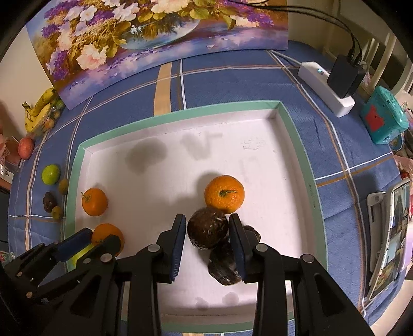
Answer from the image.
Input: Work out which of the dark round fruit at (207, 228) and point (87, 138) is closer to the camera.
Output: dark round fruit at (207, 228)
Input: How far does the camera sit from the white tray at (289, 124) in cm? No need to be exact.
Output: 15
Input: In terms of depth, which comes first from the camera: point (334, 157) or point (260, 97)?
Output: point (334, 157)
Input: How far does the white tray at (289, 124) sit from the dark round fruit at (207, 228) in cm? No need to be exact.
Output: 14
Input: Measure how far point (198, 275) and point (169, 155) are from each other. (Unit: cm) No need to be exact.
Output: 14
Input: please estimate depth for point (201, 41)
(Unit: cm) No need to be exact.
Output: 23
Input: In this picture, how far from the camera is point (169, 155) in cm? No need to be exact.
Output: 18
